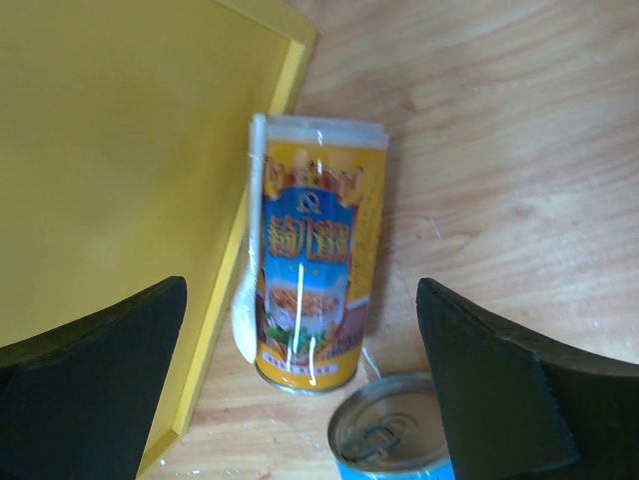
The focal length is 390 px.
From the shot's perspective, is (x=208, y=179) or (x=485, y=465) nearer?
(x=485, y=465)

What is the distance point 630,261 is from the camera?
0.196 m

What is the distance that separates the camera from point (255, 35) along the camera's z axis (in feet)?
0.606

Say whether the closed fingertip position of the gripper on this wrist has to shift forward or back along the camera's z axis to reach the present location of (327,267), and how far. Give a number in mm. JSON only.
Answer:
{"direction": "forward", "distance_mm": 42}

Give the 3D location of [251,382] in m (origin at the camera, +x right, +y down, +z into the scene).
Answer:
(-0.052, 0.115, 0.307)

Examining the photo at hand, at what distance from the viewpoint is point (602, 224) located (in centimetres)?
19.7

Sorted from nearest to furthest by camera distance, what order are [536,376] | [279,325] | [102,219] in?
1. [536,376]
2. [102,219]
3. [279,325]

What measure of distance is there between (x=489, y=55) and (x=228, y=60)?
0.131 m

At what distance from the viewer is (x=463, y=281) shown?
0.229 meters

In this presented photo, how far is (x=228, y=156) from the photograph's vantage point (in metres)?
0.215

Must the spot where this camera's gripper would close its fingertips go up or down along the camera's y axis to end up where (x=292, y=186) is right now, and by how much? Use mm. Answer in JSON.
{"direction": "up", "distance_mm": 43}

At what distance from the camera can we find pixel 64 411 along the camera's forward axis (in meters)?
0.080

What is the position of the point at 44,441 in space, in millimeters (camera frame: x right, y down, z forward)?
(-53, 39, 74)

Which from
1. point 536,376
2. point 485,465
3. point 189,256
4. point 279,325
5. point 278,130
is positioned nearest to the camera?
point 536,376

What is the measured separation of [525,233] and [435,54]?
0.108 m

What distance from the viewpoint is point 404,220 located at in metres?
0.233

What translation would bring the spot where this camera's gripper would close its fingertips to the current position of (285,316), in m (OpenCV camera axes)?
(-0.010, 0.021, 0.052)

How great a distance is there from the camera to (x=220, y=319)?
0.958 ft

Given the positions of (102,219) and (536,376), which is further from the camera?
(102,219)

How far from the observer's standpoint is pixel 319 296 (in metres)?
0.194

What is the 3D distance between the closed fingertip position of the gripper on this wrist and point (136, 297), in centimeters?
5.7

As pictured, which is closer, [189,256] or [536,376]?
[536,376]

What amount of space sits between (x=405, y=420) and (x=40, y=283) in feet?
0.606

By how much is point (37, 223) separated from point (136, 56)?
65 mm

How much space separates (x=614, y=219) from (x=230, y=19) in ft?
0.681

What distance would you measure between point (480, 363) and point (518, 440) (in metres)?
0.019

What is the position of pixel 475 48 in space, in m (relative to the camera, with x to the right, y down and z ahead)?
(0.082, -0.097, 0.198)
